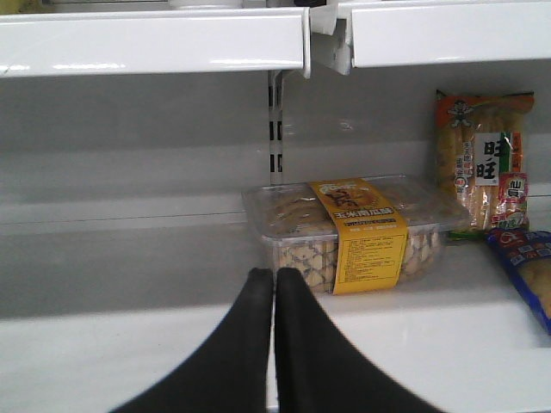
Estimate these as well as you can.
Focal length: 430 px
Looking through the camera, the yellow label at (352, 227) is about 44.2 cm away.
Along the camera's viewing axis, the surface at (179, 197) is 64.8 cm out.
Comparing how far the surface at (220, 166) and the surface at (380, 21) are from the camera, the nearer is the surface at (380, 21).
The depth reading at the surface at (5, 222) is 64.5 cm.
